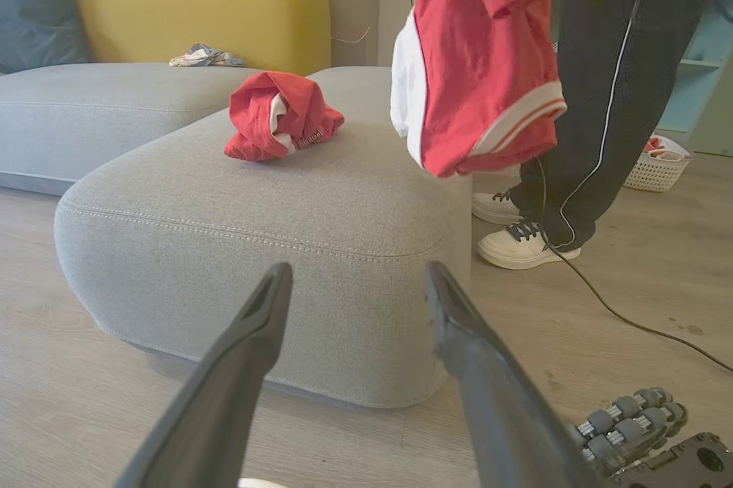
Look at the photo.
For the clothing seen at column 477, row 102 to come late in a sideways sweep across the picture, which side should the sweep start on, right or left?
Left.
Would the clothing seen at column 477, row 102 mostly fit inside a crop of the image's left half?
No.
